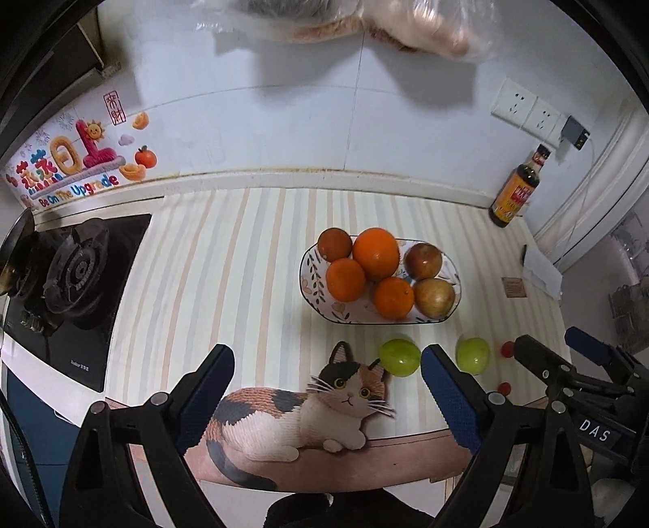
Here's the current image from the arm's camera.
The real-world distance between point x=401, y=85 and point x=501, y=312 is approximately 46.3 cm.
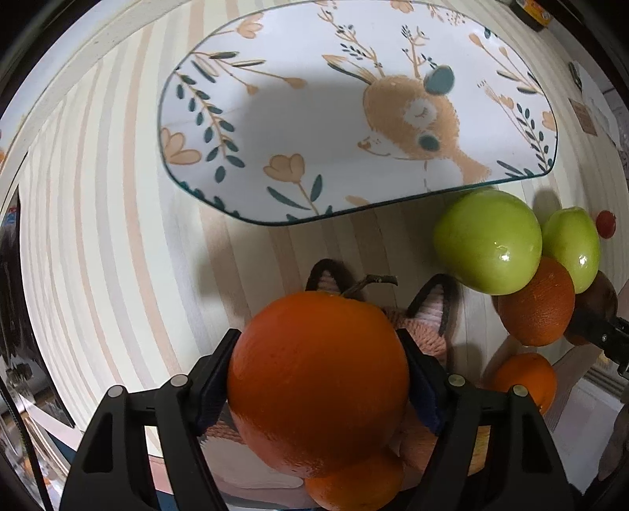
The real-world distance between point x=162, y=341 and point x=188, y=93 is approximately 16.1 cm.
